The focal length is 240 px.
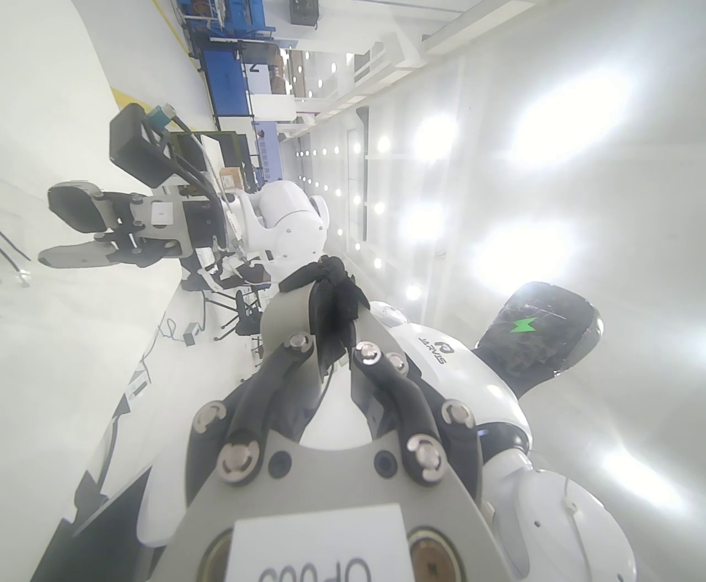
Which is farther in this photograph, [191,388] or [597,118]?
[597,118]

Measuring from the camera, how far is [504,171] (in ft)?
16.347

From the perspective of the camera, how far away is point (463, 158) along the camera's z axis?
5.707 meters

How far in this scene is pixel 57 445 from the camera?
280 millimetres

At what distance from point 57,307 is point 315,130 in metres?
8.373

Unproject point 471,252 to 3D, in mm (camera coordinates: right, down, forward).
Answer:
(3168, -875, 5906)

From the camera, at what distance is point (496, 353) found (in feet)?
1.775

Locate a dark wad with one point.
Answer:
(331, 303)

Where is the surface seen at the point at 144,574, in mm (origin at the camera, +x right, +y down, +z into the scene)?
(-278, 406, 349)

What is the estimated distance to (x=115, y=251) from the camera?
25.5cm

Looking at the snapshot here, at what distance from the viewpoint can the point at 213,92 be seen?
17.977 feet

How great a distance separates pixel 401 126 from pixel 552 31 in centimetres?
338.5

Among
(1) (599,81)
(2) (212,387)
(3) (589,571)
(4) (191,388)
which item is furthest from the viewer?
(1) (599,81)

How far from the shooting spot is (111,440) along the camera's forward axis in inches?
49.46

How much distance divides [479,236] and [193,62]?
696.5cm

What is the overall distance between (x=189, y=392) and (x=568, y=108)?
21.779 feet

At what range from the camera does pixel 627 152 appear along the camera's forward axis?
3479 mm

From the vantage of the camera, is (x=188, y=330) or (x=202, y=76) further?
(x=202, y=76)
